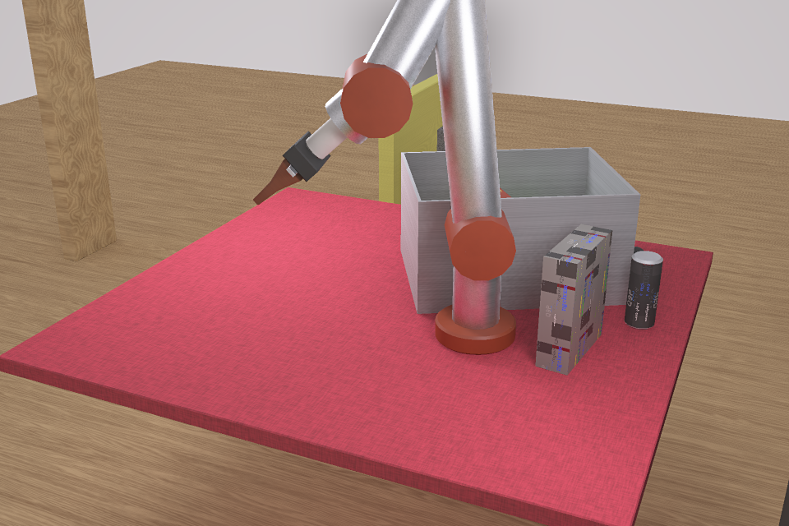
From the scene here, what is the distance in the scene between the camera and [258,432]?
4.281ft

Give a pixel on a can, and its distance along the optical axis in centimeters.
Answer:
(643, 289), 154.6 centimeters

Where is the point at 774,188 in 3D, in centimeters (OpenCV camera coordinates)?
(189.6, -37.1, 441.7)

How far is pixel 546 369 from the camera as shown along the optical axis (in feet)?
4.774

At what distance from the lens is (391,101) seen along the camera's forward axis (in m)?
1.312

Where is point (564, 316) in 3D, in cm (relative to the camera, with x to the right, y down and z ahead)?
(26.9, 8.5, 140.2)

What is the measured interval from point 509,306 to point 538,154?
375 mm

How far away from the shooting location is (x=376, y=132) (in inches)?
52.37

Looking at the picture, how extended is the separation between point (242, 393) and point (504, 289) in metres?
0.528

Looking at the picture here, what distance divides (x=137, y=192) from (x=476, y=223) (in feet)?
10.753

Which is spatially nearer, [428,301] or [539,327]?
[539,327]

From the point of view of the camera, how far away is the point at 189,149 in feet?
16.521

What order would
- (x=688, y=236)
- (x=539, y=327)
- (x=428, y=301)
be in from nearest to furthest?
(x=539, y=327), (x=428, y=301), (x=688, y=236)

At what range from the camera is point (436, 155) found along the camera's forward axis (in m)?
1.827

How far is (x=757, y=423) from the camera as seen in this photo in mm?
2534

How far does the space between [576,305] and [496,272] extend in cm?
14.0

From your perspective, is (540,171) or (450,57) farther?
(540,171)

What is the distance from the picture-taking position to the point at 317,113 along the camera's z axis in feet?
19.058
